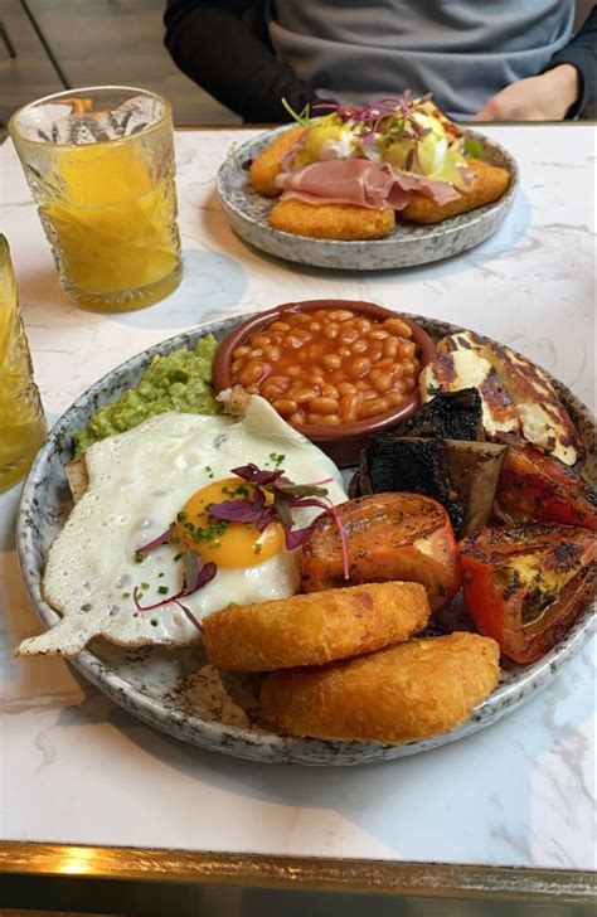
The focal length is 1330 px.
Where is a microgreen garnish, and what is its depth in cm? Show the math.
Position in the image: (247, 515)
Edge pixels: (124, 593), (330, 478)
Size in the image = sqrt((330 - 124)**2 + (593 - 478)**2) = 236 px
Real size ~ 10.2 cm
Depth = focal length * real size / size in the image = 1330 * 10.2 / 236 = 57.5 cm
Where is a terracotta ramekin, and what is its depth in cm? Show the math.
Position in the image: (346, 433)
Edge pixels: (233, 330), (412, 413)
Size in the image = sqrt((412 - 233)**2 + (413 - 330)**2) = 197 px
Real size ~ 9.6 cm
Depth = focal length * real size / size in the image = 1330 * 9.6 / 197 = 64.8 cm
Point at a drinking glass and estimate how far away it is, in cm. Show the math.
Position in the image: (105, 192)
Edge pixels: (79, 91), (132, 307)
Size in the image = sqrt((132 - 79)**2 + (307 - 91)**2) = 222 px
Real size ~ 12.4 cm
Depth = focal length * real size / size in the image = 1330 * 12.4 / 222 = 74.3 cm
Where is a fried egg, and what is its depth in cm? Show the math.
Position in the image: (179, 498)
Edge pixels: (20, 646), (297, 432)
Size in the image = sqrt((297 - 20)**2 + (646 - 432)**2) = 350 px
Real size ~ 15.2 cm
Depth = focal length * real size / size in the image = 1330 * 15.2 / 350 = 57.8 cm
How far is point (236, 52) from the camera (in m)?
1.012
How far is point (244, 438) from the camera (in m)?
0.616
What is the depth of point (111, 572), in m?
0.565
